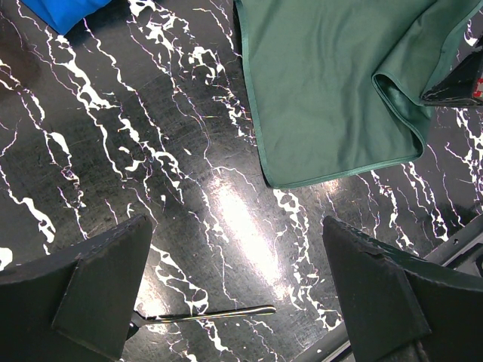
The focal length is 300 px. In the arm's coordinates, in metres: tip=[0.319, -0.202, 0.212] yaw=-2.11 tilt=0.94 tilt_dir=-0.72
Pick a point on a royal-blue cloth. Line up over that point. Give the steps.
Royal-blue cloth: at (61, 14)
Going straight down, the gripper lands at: (197, 208)
Error right in the picture ≈ -0.141 m
Error up in the picture ≈ 0.187 m
Picture right, in the arm's axes = (cos(yaw), sin(yaw)) = (cos(-2.11), sin(-2.11)) = (-0.513, -0.858)
Picture up, in the arm's axes = (-sin(yaw), cos(yaw)) = (0.858, -0.513)
Move = error right · picture right + error up · picture up = -0.141 · (-0.513, -0.858) + 0.187 · (0.858, -0.513) = (0.233, 0.025) m
Target = tip + move = (0.319, -0.202) + (0.233, 0.025) = (0.552, -0.177) m
Length of the move = √(0.233² + 0.025²) = 0.234 m
Lined up before the move (within 0.02 m)? 0.234 ≥ 0.02, so no
